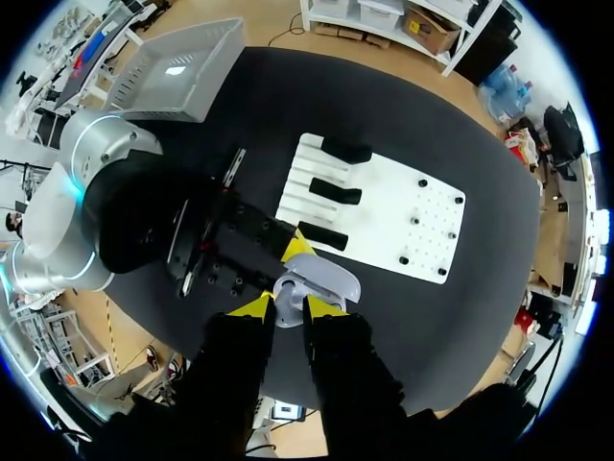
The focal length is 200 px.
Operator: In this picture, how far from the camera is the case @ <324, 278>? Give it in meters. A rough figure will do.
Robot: 0.11
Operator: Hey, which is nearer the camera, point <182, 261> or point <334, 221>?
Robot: point <182, 261>
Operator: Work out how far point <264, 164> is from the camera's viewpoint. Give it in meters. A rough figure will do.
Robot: 0.30
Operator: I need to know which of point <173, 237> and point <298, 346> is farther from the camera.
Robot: point <298, 346>
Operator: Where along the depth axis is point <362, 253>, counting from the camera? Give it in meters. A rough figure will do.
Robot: 0.28
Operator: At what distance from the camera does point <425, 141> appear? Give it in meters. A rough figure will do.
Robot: 0.27
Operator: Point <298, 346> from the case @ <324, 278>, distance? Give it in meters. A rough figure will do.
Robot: 0.25
